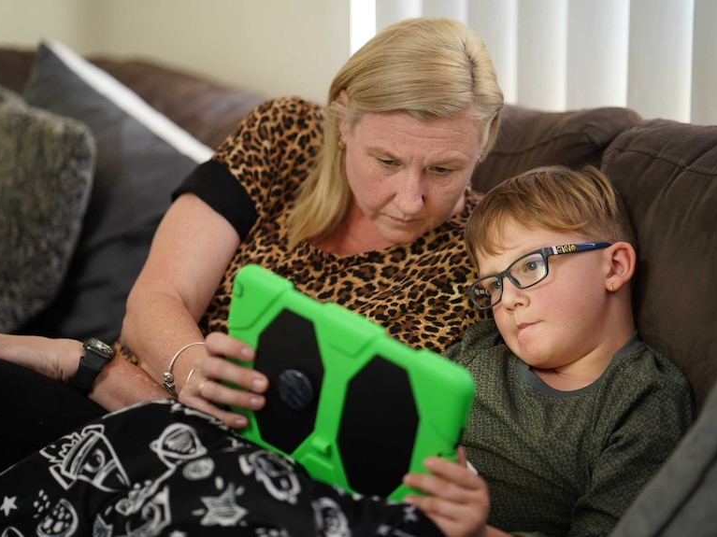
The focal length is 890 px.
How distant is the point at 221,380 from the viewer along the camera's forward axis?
1087mm

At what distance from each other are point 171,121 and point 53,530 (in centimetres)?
159

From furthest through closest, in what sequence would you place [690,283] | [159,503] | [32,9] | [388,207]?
[32,9]
[388,207]
[690,283]
[159,503]

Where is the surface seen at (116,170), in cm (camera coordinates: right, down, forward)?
(-59, -24, 217)

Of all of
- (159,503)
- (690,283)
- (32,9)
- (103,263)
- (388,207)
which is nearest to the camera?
(159,503)

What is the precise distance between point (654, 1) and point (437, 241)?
0.74 meters

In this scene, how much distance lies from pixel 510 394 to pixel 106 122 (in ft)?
4.74

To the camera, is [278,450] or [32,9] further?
[32,9]

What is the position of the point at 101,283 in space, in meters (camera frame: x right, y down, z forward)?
(-0.60, 0.04, 2.09)

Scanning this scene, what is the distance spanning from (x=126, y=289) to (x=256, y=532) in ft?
4.26

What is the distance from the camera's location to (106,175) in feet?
7.14

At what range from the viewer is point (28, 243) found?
2046 millimetres

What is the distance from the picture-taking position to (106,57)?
297 centimetres

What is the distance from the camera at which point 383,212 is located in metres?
1.52

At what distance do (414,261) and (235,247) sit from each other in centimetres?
36

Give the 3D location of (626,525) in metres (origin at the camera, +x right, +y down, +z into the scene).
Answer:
(0.26, 0.25, 0.86)

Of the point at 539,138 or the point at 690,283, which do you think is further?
the point at 539,138

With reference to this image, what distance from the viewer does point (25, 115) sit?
2.21 metres

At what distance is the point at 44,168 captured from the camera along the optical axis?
2071 mm

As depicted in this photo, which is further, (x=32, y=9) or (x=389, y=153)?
(x=32, y=9)

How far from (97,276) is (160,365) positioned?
69 centimetres

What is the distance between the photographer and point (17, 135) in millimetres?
2171

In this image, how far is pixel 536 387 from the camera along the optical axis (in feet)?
4.15
